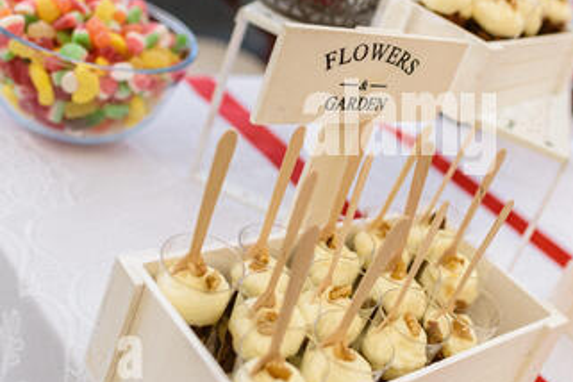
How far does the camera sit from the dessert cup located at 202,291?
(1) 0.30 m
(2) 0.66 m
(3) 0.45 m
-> (2) 0.66 m
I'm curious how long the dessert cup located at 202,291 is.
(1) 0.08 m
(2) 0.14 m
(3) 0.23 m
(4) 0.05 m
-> (1) 0.08 m
